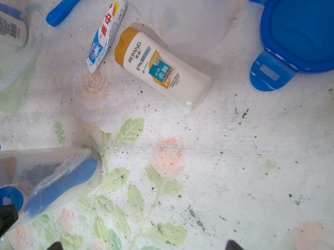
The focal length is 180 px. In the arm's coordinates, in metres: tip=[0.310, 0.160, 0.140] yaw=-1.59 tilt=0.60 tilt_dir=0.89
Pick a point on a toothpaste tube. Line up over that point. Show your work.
Toothpaste tube: pixel (106, 34)
Spot straight below the gripper: (196, 181)
Gap right in the image: about -0.120 m
Gap up in the image: about 0.173 m
Image right, in the arm's axes = (cos(yaw), sin(yaw)) = (cos(-1.59), sin(-1.59)) = (-0.019, -1.000)
Image up, in the arm's axes = (-sin(yaw), cos(yaw)) = (1.000, -0.019)
Move = gap right * image right + gap up * image up = -0.120 * (-0.019, -1.000) + 0.173 * (1.000, -0.019) = (0.175, 0.117) m
New position = tip + move = (0.310, 0.160) + (0.175, 0.117) = (0.485, 0.277) m
Distance to move = sqrt(0.175^2 + 0.117^2) = 0.211 m
Lined up before moving (within 0.02 m)? 0.211 >= 0.02, so no
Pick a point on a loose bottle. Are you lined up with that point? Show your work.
Loose bottle: pixel (161, 68)
Spot straight below the gripper: (196, 181)
Gap right in the image: about -0.036 m
Gap up in the image: about 0.117 m
Image right, in the arm's axes = (cos(yaw), sin(yaw)) = (cos(-1.59), sin(-1.59)) = (-0.019, -1.000)
Image up, in the arm's axes = (-sin(yaw), cos(yaw)) = (1.000, -0.019)
Move = gap right * image right + gap up * image up = -0.036 * (-0.019, -1.000) + 0.117 * (1.000, -0.019) = (0.118, 0.034) m
New position = tip + move = (0.310, 0.160) + (0.118, 0.034) = (0.428, 0.194) m
Distance to move = sqrt(0.118^2 + 0.034^2) = 0.123 m
Lined up (within 0.02 m)? 0.123 >= 0.02, so no
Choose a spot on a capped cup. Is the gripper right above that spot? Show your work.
Capped cup: pixel (11, 162)
Spot straight below the gripper: (196, 181)
Gap right in the image: about -0.151 m
Gap up in the image: about 0.027 m
Image right, in the arm's axes = (cos(yaw), sin(yaw)) = (cos(-1.59), sin(-1.59)) = (-0.019, -1.000)
Image up, in the arm's axes = (-sin(yaw), cos(yaw)) = (1.000, -0.019)
Move = gap right * image right + gap up * image up = -0.151 * (-0.019, -1.000) + 0.027 * (1.000, -0.019) = (0.030, 0.150) m
New position = tip + move = (0.310, 0.160) + (0.030, 0.150) = (0.340, 0.310) m
Distance to move = sqrt(0.030^2 + 0.150^2) = 0.153 m
Lined up (within 0.02 m)? 0.153 >= 0.02, so no
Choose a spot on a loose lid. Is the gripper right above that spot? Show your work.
Loose lid: pixel (322, 26)
Spot straight below the gripper: (196, 181)
Gap right in the image: about 0.095 m
Gap up in the image: about 0.138 m
Image right, in the arm's axes = (cos(yaw), sin(yaw)) = (cos(-1.59), sin(-1.59)) = (-0.019, -1.000)
Image up, in the arm's axes = (-sin(yaw), cos(yaw)) = (1.000, -0.019)
Move = gap right * image right + gap up * image up = 0.095 * (-0.019, -1.000) + 0.138 * (1.000, -0.019) = (0.136, -0.098) m
New position = tip + move = (0.310, 0.160) + (0.136, -0.098) = (0.446, 0.062) m
Distance to move = sqrt(0.136^2 + (-0.098)^2) = 0.168 m
Lined up (within 0.02 m)? 0.168 >= 0.02, so no
